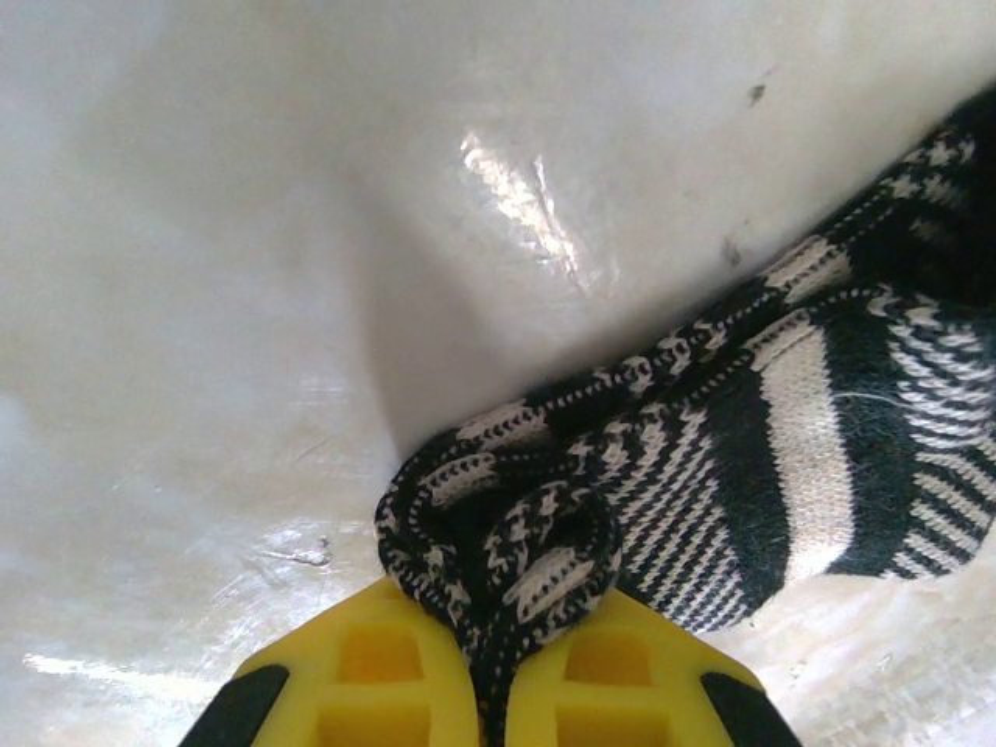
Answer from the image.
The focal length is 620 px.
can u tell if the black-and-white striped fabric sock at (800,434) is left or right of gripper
right
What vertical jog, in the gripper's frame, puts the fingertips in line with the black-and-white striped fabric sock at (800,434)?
1.1 inches up
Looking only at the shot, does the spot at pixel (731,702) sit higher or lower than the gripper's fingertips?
lower
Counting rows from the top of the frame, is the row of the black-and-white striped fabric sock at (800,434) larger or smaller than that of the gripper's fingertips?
smaller
